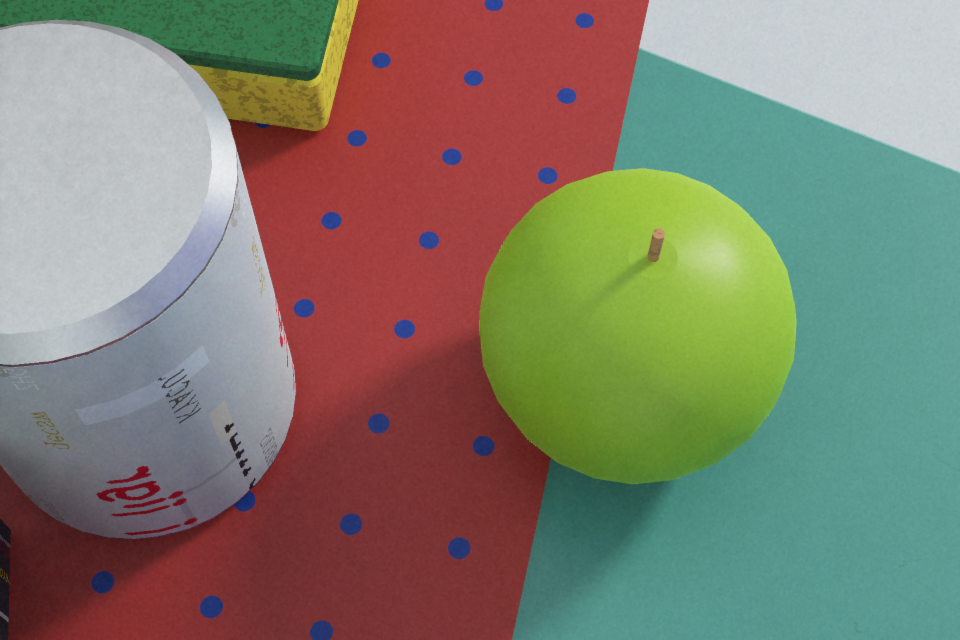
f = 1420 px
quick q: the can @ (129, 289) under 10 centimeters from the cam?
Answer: Nope
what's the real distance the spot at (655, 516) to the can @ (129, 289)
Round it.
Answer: Straight line: 15 centimeters.
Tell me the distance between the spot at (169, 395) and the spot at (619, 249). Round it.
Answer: They're about 10 centimeters apart.
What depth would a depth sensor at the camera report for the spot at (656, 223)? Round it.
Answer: Maybe 31 centimeters.
